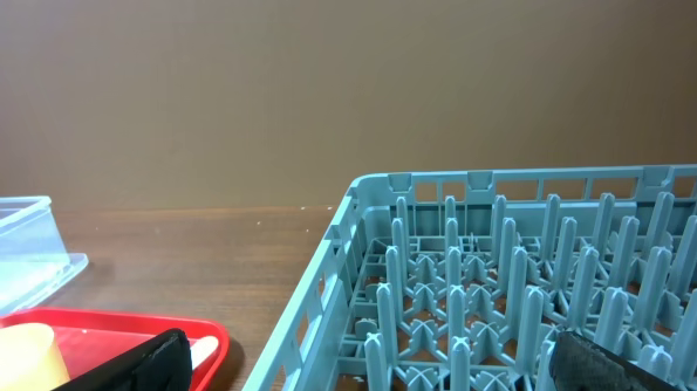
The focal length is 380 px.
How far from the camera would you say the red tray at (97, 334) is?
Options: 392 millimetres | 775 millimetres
392 millimetres
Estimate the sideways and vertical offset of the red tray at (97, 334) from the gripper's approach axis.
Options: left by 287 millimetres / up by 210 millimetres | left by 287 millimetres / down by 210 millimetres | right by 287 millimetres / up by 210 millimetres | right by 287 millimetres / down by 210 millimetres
left by 287 millimetres / down by 210 millimetres
